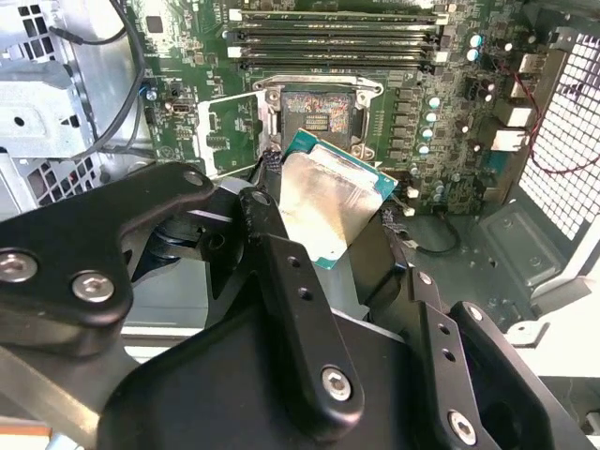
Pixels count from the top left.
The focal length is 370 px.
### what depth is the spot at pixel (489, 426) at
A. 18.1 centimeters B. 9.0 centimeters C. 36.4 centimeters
B

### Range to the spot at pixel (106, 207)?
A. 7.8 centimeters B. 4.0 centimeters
A

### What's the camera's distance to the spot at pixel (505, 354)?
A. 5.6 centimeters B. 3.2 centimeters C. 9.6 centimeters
C

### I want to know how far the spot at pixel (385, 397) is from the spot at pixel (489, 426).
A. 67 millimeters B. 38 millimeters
B

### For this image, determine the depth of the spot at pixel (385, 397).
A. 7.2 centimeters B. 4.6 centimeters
A

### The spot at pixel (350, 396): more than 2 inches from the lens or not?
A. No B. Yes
B

